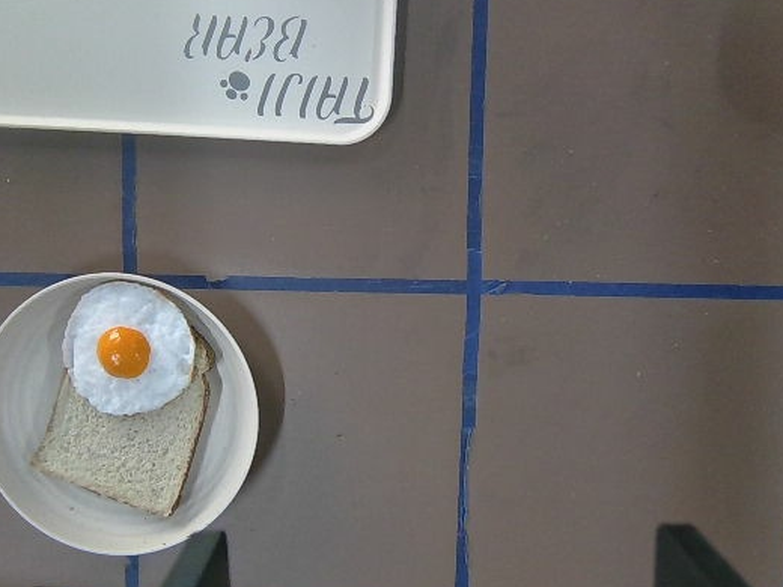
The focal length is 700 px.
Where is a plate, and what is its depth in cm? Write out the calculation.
Pixel: (18, 374)
Edge pixels: (115, 273), (115, 554)
Apparent span = 554 - 273 = 281 px
True span: about 20.2 cm
Distance from the camera = focal length * true span / apparent span = 700 * 20.2 / 281 = 50.3 cm
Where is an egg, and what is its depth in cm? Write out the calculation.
Pixel: (130, 343)
Edge pixels: (128, 282), (128, 414)
Apparent span = 414 - 282 = 132 px
True span: about 9.2 cm
Distance from the camera = focal length * true span / apparent span = 700 * 9.2 / 132 = 48.8 cm
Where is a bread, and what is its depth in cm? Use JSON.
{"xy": [133, 459], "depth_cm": 49.7}
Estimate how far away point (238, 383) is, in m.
0.496
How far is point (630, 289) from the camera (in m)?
0.493
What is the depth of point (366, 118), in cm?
48.5
